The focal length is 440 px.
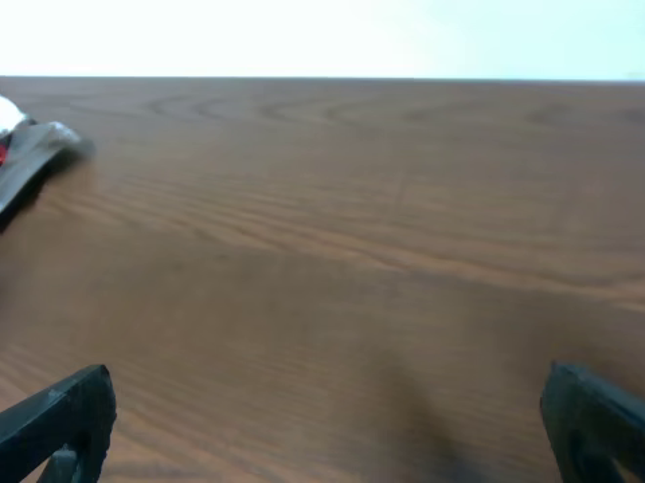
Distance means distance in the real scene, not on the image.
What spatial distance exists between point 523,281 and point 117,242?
1.179ft

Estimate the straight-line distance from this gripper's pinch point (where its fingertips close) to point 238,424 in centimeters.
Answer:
19.7

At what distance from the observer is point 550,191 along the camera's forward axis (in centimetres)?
37.7

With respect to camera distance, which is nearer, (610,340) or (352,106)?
(610,340)

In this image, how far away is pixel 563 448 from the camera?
88mm

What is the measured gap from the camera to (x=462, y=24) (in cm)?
52.3

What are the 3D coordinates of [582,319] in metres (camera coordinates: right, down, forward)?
(0.170, 0.051, 0.283)

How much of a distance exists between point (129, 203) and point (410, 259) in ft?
1.002

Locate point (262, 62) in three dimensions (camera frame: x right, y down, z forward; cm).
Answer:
(-9.1, -27.2, 65.8)

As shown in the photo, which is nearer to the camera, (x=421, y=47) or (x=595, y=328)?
(x=595, y=328)

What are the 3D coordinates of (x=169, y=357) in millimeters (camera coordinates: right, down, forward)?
(-110, 83, 313)

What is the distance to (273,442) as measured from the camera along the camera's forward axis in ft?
0.843

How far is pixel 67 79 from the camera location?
799 mm

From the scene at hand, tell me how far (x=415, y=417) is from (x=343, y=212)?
0.197 m

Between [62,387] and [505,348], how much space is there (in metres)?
0.260

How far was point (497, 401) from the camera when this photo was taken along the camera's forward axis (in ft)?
0.832

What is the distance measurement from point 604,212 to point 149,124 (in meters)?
0.549

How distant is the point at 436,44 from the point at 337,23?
0.438 feet

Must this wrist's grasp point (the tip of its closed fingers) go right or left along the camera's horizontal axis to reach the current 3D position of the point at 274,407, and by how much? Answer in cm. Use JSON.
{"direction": "left", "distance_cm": 3.0}

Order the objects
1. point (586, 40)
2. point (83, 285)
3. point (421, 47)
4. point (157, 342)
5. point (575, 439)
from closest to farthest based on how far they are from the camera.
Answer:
point (575, 439) → point (157, 342) → point (83, 285) → point (586, 40) → point (421, 47)

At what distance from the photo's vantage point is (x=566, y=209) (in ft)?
1.172

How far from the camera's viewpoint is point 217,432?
10.49 inches

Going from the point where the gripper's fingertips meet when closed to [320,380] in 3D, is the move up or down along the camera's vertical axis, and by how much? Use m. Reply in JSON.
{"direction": "down", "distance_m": 0.055}

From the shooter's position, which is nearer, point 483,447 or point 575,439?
point 575,439

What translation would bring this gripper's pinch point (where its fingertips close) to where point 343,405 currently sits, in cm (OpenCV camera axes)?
(1.3, 6.6, 17.2)

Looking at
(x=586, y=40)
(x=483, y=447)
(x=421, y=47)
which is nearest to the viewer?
(x=483, y=447)

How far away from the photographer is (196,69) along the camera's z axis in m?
0.712
